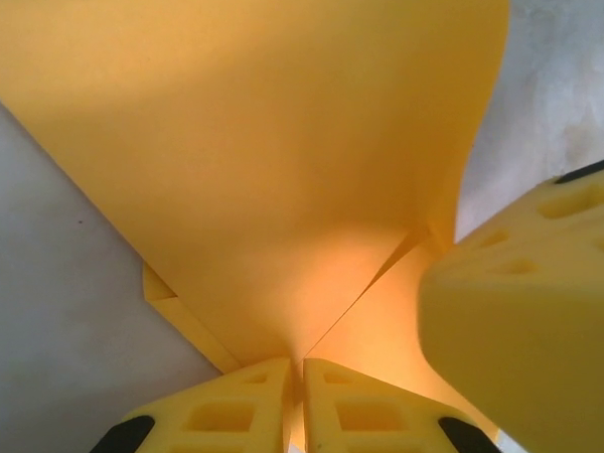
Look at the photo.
pixel (x=108, y=48) z distance from camera:
7 centimeters
pixel (x=383, y=428) z-depth:
7 centimeters
measured depth of pixel (x=354, y=24):
10 centimeters
pixel (x=275, y=251) to pixel (x=15, y=327) depth separation:
3 centimeters
viewer distance to pixel (x=171, y=72):
7 centimeters
pixel (x=207, y=162) z distance from camera:
8 centimeters
Euclidean pixel (x=108, y=48)–pixel (x=15, y=327):
5 centimeters
measured distance pixel (x=207, y=162) to pixel (x=354, y=24):
5 centimeters
